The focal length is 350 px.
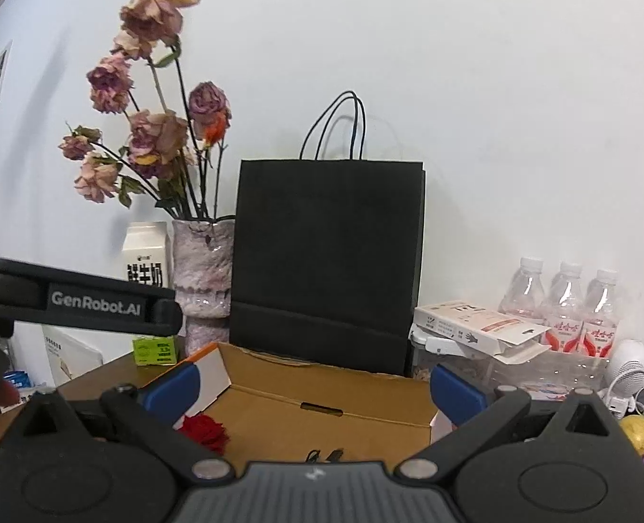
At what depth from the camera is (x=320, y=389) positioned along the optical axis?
17.44 inches

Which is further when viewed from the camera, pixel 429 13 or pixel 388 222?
pixel 429 13

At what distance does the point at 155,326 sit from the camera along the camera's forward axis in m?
0.119

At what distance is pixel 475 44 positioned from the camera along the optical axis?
0.421 m

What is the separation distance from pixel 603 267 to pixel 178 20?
63.2 centimetres

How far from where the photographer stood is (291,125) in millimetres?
546

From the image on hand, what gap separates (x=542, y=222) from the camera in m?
0.429

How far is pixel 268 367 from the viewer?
0.461 metres

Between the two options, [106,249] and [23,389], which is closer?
[106,249]

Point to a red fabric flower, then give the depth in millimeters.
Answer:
(206, 431), 339 millimeters

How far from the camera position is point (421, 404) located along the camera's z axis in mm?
405

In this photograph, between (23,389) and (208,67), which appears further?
(23,389)

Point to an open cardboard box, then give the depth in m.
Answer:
[315, 390], 0.445 m

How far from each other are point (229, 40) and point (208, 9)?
0.121 metres

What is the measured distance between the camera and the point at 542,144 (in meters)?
0.412

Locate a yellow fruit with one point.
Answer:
[639, 431]

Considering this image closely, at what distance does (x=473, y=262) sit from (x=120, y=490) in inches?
19.81

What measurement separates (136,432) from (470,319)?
0.399 meters

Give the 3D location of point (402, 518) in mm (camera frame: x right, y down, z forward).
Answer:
(12, 38, 41)

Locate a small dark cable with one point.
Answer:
(336, 454)

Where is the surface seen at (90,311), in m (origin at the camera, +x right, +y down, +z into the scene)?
(-0.079, 0.016, 0.101)
